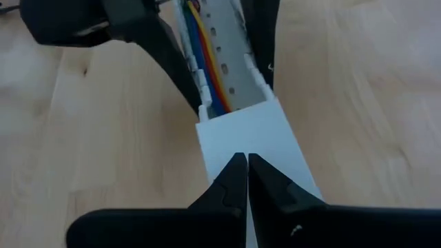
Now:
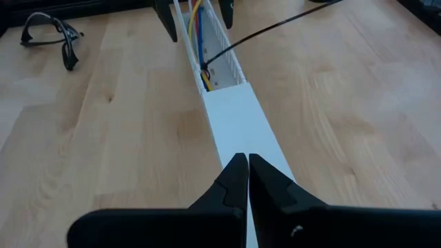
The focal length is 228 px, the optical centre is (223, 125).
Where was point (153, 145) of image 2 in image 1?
[133, 125]
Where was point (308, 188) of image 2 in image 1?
[333, 178]
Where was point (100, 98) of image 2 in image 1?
[73, 70]
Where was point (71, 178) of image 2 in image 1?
[45, 171]
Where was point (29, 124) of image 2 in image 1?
[2, 108]
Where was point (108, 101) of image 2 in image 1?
[83, 74]
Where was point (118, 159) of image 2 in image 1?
[95, 145]
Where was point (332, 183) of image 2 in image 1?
[369, 171]
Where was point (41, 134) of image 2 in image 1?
[15, 119]
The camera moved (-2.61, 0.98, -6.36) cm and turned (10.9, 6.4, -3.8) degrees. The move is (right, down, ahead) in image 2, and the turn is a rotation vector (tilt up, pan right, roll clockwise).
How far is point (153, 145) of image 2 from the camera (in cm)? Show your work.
Match in image 1: (133, 125)
Lens distortion: small
With the camera's turn undone = (133, 125) rotated by (-10.9, -6.4, 3.8) degrees = (99, 163)
Disparity in x = 99 − 153 = -54 px
Pixels from centre = 99 − 223 = -124 px
Depth = (focal length × move right − pixels from centre × move ahead) / disparity = (228 × (-2.61) − (-124) × (-6.36)) / (-54) = (-595.08 − 788.64) / (-54) = -1383.72 / (-54) = 25.6 cm
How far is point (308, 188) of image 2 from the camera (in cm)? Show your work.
Match in image 1: (333, 178)
Lens distortion: small
With the camera's turn undone = (333, 178) rotated by (-10.9, -6.4, 3.8) degrees = (304, 229)
Disparity in y = 229 − 188 = 41 px
Pixels from centre = 229 − 125 = 104 px
Depth = (focal length × move down − pixels from centre × move ahead) / disparity = (228 × 0.98 − 104 × (-6.36)) / 41 = (223.44 − (-661.44)) / 41 = 884.88 / 41 = 21.6 cm
